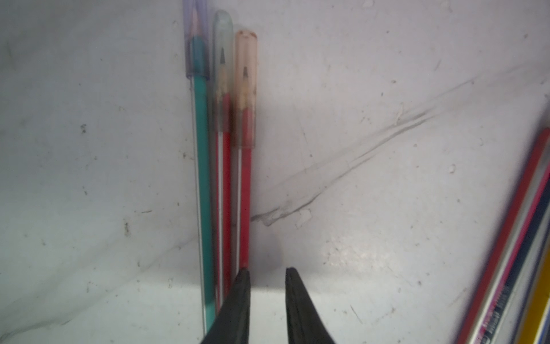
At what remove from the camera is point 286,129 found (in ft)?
0.314

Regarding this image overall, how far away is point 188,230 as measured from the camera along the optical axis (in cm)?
10.4

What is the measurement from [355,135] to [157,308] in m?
0.142

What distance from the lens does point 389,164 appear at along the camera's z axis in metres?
0.097

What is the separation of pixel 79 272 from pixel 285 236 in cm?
11.9

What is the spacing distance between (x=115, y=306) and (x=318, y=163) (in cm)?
13.9

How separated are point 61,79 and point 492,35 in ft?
0.674

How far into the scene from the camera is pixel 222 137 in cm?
9.4

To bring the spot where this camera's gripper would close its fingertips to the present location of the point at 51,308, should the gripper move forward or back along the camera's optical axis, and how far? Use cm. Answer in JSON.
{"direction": "forward", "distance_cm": 1.8}

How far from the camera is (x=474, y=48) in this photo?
3.50 inches

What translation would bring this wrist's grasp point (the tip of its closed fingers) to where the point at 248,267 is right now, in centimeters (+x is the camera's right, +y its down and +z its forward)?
(-1.2, 0.0, 1.1)

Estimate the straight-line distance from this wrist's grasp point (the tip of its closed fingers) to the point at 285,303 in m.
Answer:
0.022

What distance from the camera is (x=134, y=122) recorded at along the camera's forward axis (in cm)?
9.7

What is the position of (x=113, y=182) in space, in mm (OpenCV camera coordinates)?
(-82, 7, 102)

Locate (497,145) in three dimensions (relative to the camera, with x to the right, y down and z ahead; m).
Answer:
(0.111, -0.011, 0.094)

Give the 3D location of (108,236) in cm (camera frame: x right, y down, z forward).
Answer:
(-8.9, 3.4, 10.6)

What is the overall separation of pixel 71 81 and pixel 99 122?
0.022m

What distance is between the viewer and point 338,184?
0.099 meters

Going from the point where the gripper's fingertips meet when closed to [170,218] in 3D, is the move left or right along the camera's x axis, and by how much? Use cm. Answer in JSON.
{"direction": "left", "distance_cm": 5.3}

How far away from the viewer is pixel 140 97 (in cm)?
9.5

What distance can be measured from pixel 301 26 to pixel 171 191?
0.100 m

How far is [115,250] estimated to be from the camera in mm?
107
